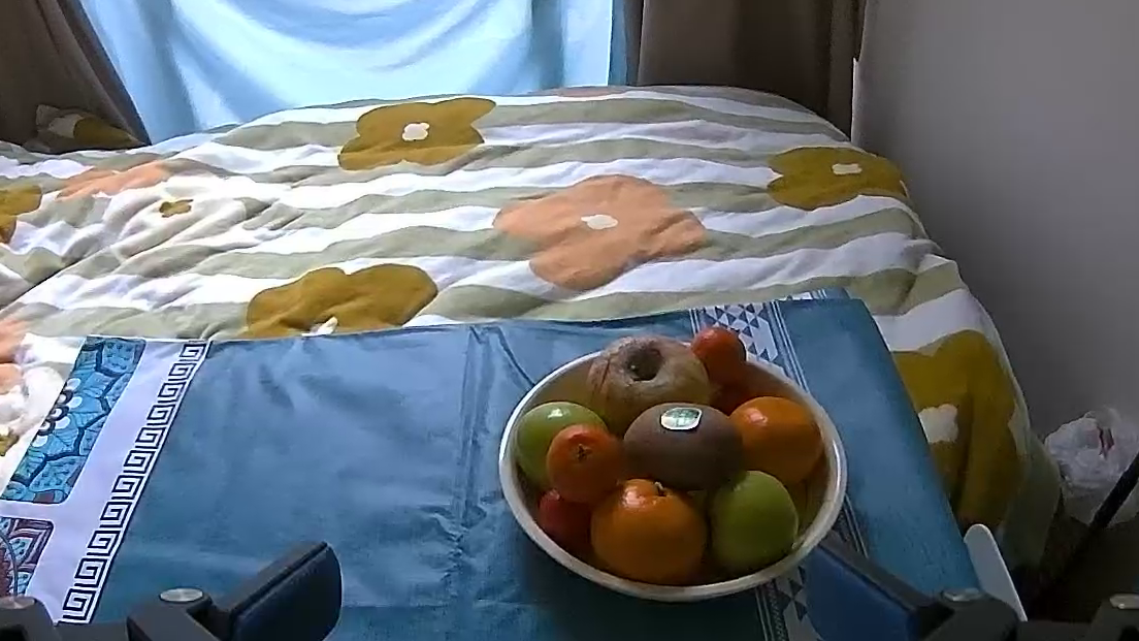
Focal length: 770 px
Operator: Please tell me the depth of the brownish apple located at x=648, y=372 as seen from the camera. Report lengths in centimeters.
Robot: It's about 45.9 centimeters away.
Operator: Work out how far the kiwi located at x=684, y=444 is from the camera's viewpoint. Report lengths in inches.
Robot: I'd say 15.4 inches.
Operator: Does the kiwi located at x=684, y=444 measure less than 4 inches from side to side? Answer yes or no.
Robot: yes
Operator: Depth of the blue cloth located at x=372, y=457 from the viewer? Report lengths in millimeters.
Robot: I'd say 496 millimeters.
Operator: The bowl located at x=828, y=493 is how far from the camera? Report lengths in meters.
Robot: The depth is 0.417 meters.
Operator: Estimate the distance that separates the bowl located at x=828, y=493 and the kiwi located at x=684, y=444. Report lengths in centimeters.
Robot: It comes to 9.8 centimeters.
